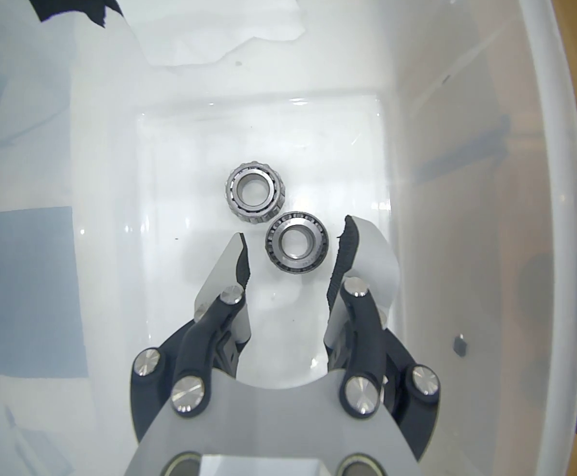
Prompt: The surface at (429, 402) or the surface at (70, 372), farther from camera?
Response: the surface at (70, 372)

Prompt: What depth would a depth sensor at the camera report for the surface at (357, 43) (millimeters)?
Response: 113 mm

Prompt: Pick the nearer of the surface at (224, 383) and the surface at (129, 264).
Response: the surface at (224, 383)

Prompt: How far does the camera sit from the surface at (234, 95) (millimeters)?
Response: 153 mm

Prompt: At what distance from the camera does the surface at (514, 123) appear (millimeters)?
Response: 71 mm

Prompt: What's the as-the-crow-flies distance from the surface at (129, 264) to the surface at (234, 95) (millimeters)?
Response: 136 mm

